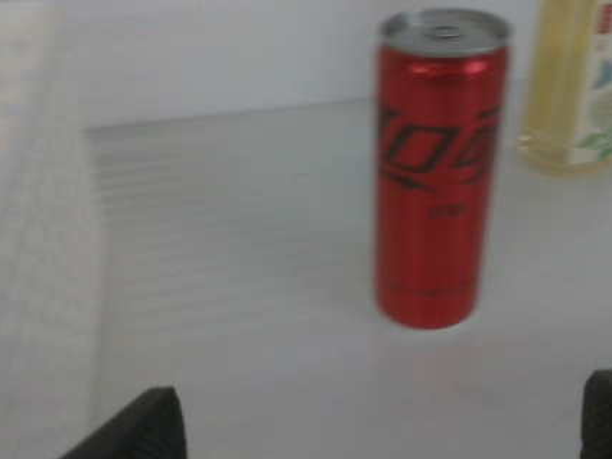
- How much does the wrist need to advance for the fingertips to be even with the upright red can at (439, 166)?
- 0.17 metres
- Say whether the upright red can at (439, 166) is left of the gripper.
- Nope
